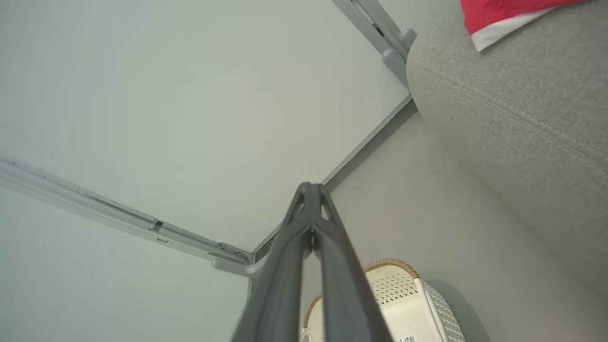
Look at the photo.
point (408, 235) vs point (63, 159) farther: point (63, 159)
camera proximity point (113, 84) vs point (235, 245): point (113, 84)
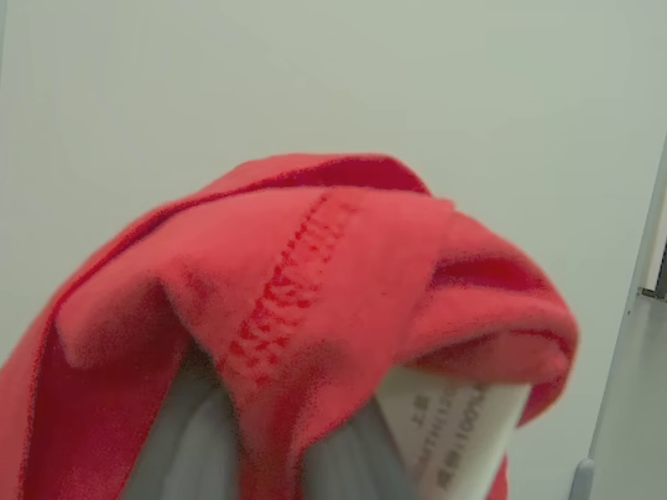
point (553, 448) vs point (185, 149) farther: point (553, 448)
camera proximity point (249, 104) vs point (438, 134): point (249, 104)
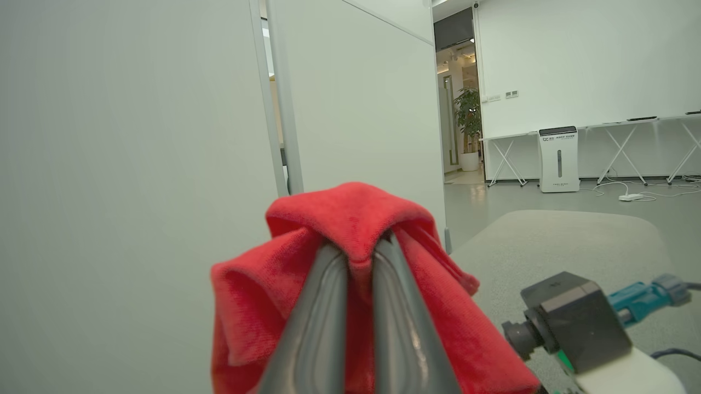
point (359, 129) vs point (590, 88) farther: point (590, 88)
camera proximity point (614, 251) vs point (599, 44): point (614, 251)
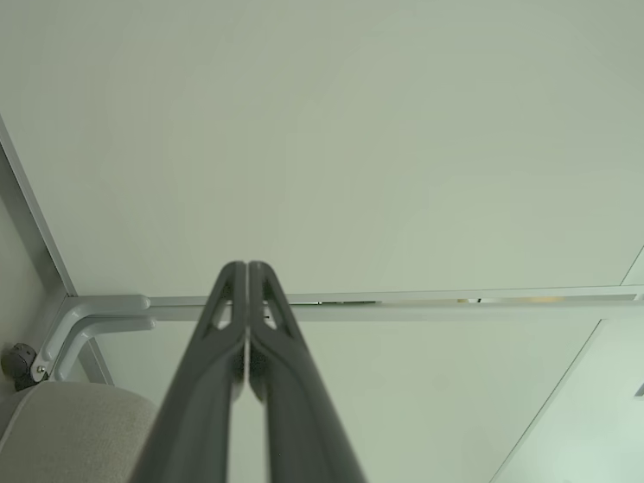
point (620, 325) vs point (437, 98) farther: point (620, 325)
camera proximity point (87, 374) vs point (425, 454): point (87, 374)
